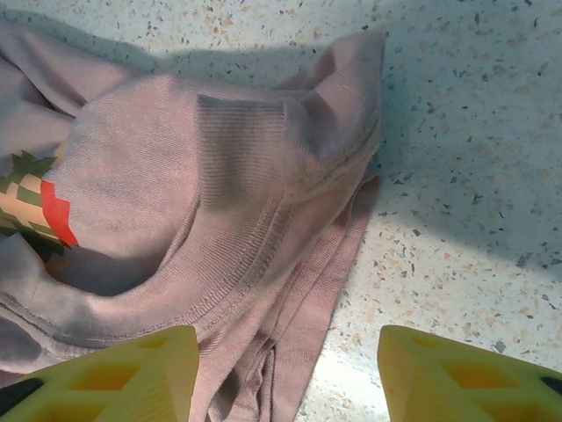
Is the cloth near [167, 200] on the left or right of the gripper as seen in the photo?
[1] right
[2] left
[2]
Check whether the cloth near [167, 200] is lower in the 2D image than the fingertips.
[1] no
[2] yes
[1]
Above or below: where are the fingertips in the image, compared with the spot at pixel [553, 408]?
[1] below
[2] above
[2]
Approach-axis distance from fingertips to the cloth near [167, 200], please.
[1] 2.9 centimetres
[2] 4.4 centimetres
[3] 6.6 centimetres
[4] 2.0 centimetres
[3]
